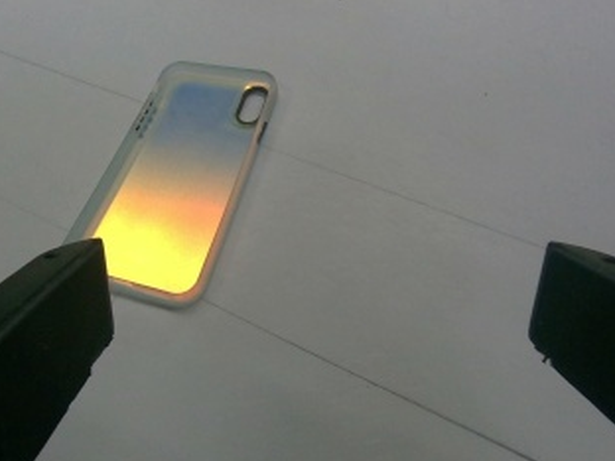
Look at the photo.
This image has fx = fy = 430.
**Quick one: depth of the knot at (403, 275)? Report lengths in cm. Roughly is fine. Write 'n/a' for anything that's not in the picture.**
n/a

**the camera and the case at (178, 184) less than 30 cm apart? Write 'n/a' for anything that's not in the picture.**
yes

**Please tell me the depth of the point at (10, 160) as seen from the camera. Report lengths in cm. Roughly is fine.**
24

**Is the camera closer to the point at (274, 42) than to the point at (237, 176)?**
no

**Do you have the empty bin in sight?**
no

